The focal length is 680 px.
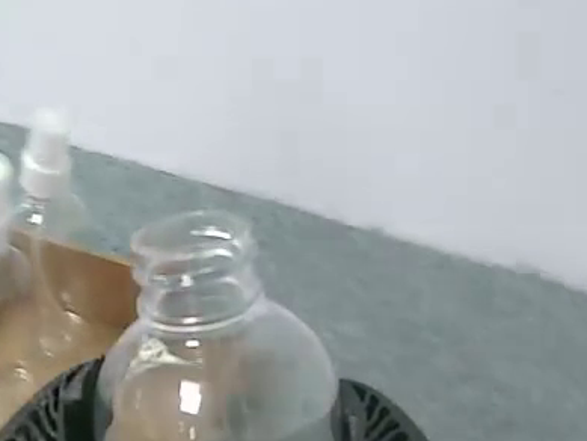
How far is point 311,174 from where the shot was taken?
51.1 cm

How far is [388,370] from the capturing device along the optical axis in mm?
403

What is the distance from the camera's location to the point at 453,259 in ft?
1.66

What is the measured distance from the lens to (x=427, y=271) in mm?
489

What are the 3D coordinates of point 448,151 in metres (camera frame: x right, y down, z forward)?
(0.106, -0.047, 0.478)

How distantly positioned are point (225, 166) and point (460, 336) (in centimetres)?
21.5

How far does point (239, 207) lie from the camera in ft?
1.70

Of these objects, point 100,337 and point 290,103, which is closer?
point 100,337

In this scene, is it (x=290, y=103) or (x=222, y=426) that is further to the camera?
(x=290, y=103)

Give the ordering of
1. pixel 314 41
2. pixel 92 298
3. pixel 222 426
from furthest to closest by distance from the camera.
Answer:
pixel 314 41 > pixel 92 298 > pixel 222 426

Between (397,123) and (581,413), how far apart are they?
0.21m

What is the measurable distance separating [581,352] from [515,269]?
81mm

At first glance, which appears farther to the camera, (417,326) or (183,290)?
(417,326)

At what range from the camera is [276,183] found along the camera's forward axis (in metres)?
0.52

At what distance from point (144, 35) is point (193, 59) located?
0.131 feet

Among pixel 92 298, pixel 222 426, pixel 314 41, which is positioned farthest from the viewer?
pixel 314 41

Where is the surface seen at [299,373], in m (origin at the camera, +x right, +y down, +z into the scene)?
(0.001, 0.027, 0.117)

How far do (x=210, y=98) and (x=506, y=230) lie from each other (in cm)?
23.2

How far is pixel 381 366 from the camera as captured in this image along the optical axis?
1.327 feet

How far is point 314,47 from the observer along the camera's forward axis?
465 millimetres

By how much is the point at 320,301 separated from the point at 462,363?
0.09m

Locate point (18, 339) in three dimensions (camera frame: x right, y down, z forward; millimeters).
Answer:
(-152, 66, 365)

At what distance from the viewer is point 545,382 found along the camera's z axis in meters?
0.42
